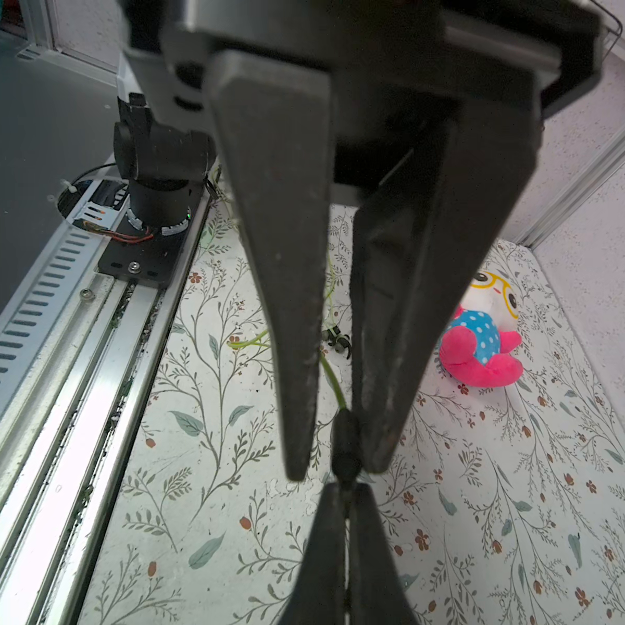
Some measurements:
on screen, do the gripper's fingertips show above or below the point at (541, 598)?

above

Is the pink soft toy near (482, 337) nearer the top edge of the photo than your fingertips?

yes

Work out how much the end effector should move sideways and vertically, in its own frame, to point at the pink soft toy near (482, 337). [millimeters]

right: 179mm / down: 160mm

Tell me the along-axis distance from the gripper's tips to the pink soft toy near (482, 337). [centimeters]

roughly 34.7cm

